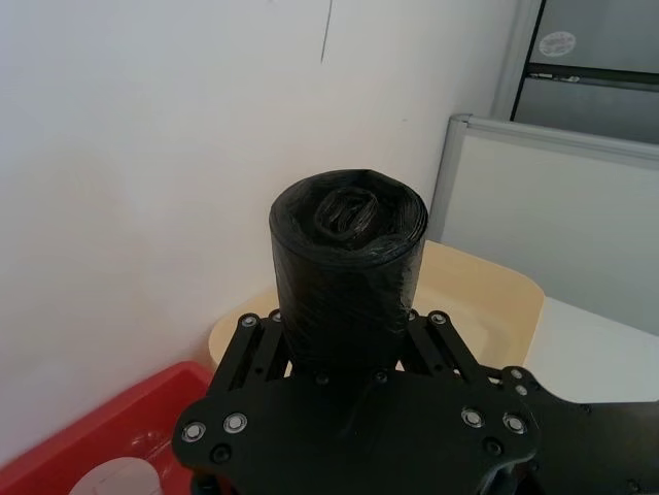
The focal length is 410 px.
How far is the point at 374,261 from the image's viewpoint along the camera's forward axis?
0.099m

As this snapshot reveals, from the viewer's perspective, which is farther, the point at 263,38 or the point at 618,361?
the point at 618,361

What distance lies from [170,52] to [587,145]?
658mm

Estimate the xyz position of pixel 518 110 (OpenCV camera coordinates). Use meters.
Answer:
(0.455, -0.330, 0.963)

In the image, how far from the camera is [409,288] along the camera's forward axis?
0.380 ft

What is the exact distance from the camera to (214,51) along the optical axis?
0.975 feet

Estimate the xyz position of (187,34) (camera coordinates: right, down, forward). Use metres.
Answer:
(-0.096, -0.146, 0.274)

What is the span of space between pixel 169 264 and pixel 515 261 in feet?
2.200

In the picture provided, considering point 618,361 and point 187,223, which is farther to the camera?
point 618,361

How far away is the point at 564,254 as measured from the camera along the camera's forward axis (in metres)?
0.732

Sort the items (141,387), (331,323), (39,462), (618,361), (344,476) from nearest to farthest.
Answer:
(344,476), (331,323), (39,462), (141,387), (618,361)

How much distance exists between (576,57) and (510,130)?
336 mm

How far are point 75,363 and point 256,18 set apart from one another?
29.0 cm

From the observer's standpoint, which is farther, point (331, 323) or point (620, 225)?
point (620, 225)

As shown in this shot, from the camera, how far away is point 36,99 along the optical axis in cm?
21.0

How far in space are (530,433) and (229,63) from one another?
31.4cm

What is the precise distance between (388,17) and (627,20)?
643 mm

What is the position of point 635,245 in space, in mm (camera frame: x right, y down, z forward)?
(515, -5, 672)

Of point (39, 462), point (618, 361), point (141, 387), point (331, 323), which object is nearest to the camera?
point (331, 323)

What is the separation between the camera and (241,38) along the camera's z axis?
0.315m

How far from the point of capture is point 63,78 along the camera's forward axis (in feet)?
0.714

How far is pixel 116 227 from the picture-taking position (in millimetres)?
274

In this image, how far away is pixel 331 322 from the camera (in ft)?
0.366
